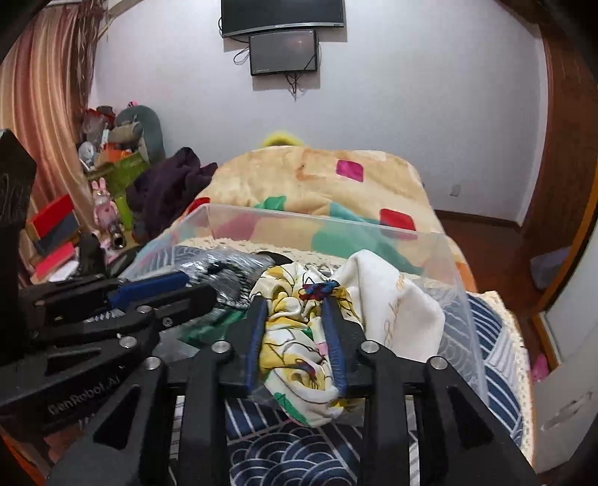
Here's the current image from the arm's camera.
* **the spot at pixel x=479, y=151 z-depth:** 112.5 centimetres
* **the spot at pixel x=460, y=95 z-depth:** 93.5 centimetres
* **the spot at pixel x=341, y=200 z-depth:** 51.3 centimetres
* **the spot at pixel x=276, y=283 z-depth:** 12.4 centimetres
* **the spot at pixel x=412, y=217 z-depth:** 48.8 centimetres
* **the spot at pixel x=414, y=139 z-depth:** 121.2 centimetres
